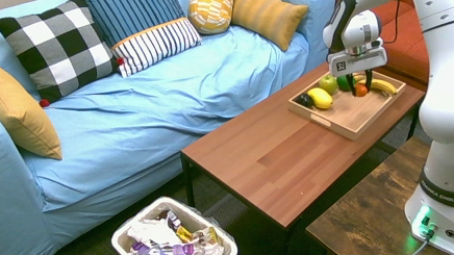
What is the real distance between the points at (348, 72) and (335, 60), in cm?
6.5
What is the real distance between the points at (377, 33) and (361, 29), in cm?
5.5
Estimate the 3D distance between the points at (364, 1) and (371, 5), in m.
0.022
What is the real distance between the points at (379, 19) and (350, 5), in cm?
18.4
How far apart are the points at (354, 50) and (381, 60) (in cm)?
12.0
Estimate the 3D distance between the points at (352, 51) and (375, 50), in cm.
8.5
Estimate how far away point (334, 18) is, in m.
1.197
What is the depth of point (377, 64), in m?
1.420
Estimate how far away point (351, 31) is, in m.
1.230
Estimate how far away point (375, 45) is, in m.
1.373
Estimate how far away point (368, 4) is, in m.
1.082
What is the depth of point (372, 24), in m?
1.238
